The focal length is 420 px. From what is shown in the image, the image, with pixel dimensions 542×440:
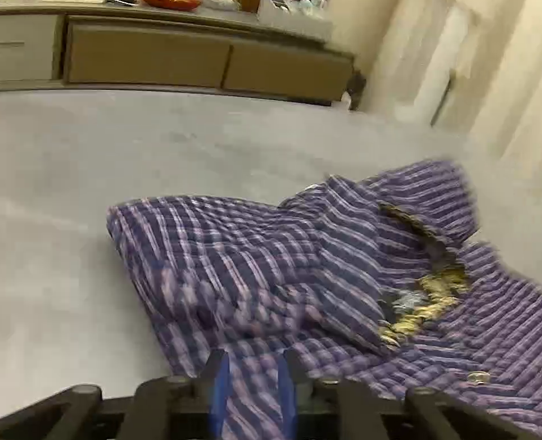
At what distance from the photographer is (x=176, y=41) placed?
1.362 meters

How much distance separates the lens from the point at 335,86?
5.747 feet

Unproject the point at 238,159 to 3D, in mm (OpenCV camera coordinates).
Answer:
(-38, -72, 496)

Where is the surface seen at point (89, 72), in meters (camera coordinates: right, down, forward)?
(-0.614, -0.520, 1.295)

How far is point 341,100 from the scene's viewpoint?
1.927m

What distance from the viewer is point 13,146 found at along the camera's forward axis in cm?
39.8

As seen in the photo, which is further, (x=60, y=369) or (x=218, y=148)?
(x=218, y=148)

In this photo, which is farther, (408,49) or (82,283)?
(408,49)

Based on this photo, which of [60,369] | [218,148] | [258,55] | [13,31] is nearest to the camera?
[60,369]

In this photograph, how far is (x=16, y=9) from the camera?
1062 mm

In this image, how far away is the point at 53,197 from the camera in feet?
1.143

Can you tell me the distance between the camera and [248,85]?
5.204 feet

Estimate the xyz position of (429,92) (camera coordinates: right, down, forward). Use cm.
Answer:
(77.7, -64.0, 191.3)

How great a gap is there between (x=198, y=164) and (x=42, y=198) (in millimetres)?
176

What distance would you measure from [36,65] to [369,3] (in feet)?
5.246

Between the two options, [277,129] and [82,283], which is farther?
[277,129]

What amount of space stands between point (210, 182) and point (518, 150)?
1756 millimetres

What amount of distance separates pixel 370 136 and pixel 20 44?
1.172m

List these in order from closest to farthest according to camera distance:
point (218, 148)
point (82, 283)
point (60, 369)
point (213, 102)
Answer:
point (60, 369)
point (82, 283)
point (218, 148)
point (213, 102)

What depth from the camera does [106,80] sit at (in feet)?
4.405

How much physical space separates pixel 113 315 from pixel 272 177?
266mm

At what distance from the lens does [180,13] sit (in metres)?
1.341

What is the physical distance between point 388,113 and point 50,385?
6.651 feet
